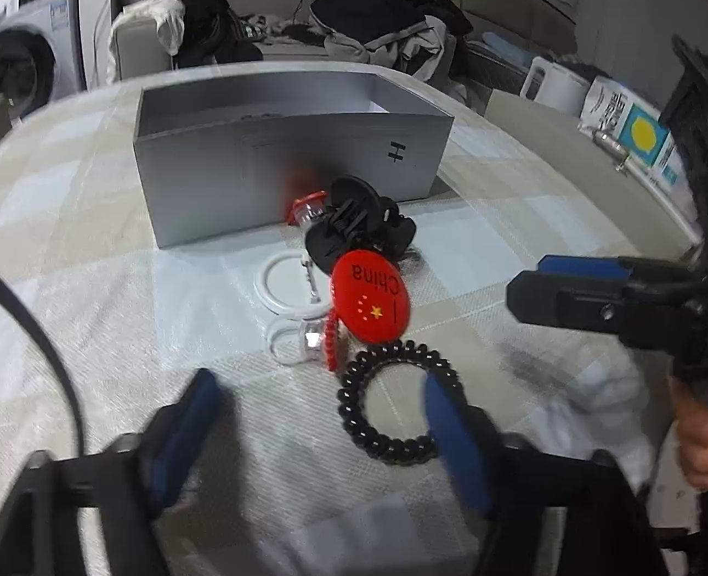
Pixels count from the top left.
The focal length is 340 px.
(1) How far into the scene is pixel 183,224, counting from the camera? Round it.
Solution: 15 centimeters.
(2) How far does pixel 123,223 lie from the point of view of this shot? Round it.
Solution: 17 centimeters.
(3) What depth does the camera see pixel 475,188 at? Round it.
Solution: 26 centimeters.
(4) Distance, pixel 468,219 to pixel 475,188? Round it.
Solution: 5 centimeters.
